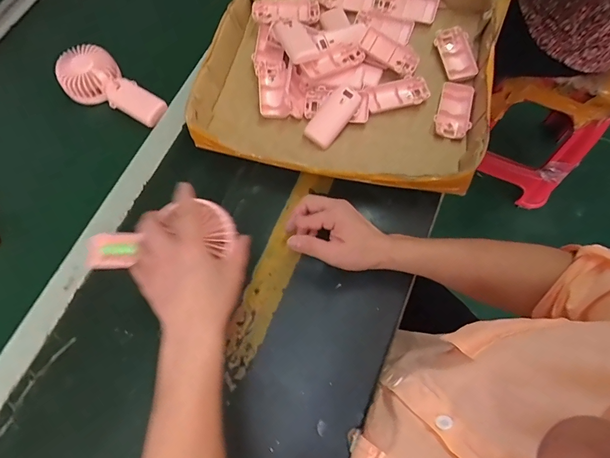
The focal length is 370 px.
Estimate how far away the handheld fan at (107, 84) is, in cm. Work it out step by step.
Edges: (63, 52), (151, 128)
Real size: about 18.0 cm
Size in pixels = sqrt((151 - 63)^2 + (128 - 52)^2) = 116 px
Distance = focal length * real size / size in pixels = 370 * 18.0 / 116 = 57.4 cm
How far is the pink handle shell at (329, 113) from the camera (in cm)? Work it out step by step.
Edges: (352, 89), (313, 142)
Real size: about 9.8 cm
Size in pixels = sqrt((352 - 313)^2 + (142 - 89)^2) = 66 px
Distance = focal length * real size / size in pixels = 370 * 9.8 / 66 = 54.9 cm
